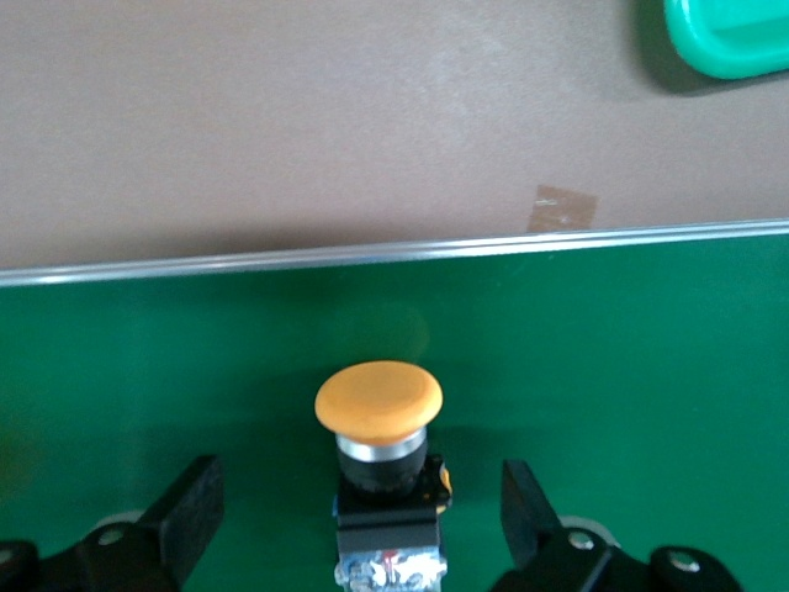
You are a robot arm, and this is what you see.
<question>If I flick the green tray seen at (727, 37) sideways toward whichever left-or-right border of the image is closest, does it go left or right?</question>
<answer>right</answer>
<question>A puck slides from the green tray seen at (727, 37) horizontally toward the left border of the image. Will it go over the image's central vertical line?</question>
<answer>yes</answer>
